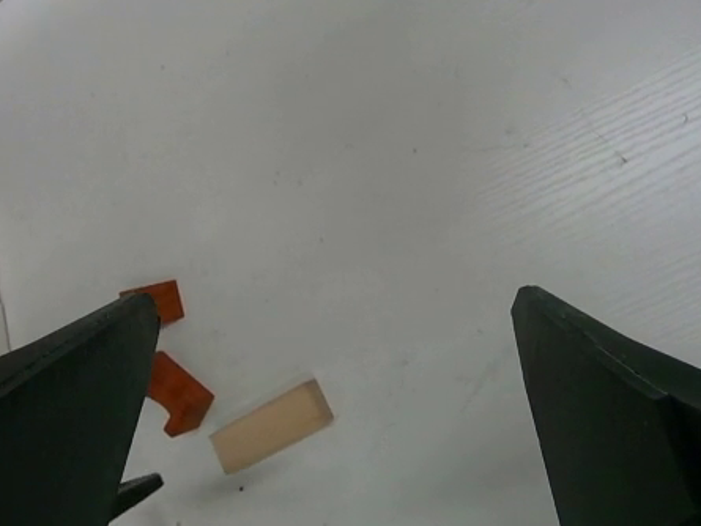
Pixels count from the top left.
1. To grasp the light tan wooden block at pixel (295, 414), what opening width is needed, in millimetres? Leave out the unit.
31
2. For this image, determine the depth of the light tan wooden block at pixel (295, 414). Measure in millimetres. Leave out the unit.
405
